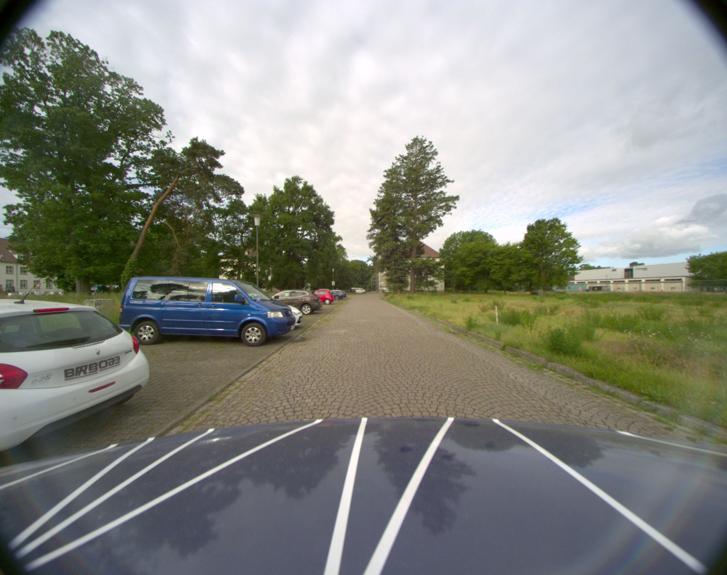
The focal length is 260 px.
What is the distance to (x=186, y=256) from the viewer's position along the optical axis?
97.8 feet

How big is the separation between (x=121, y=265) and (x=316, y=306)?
89.7 ft

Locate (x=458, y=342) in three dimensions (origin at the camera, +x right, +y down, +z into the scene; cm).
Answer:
(303, 168, 827)

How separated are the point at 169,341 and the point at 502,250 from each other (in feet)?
170

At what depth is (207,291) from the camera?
23.7 ft

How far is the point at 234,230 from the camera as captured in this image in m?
48.0

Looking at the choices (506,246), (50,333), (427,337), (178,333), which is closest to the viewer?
(50,333)

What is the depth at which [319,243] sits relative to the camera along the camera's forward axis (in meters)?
57.4

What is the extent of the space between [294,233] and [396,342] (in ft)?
164

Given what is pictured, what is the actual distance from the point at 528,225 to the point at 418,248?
18175 millimetres

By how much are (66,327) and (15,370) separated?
78 cm

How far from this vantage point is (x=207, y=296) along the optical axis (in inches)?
283

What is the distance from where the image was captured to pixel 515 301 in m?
25.9

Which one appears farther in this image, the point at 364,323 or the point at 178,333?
the point at 364,323

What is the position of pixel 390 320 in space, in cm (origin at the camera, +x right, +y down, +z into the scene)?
(135, 156, 1323)

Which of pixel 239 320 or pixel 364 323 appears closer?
pixel 239 320

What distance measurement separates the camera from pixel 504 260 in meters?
48.1

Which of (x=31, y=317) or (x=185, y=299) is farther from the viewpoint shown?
(x=185, y=299)

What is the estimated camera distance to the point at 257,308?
7286mm

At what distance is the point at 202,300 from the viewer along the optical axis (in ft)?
23.2

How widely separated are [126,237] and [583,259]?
57.6 meters

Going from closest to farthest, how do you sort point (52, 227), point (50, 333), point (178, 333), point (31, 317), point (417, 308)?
point (50, 333), point (31, 317), point (178, 333), point (417, 308), point (52, 227)

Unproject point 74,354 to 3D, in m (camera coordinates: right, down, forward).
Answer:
(-3.09, 0.68, 2.72)
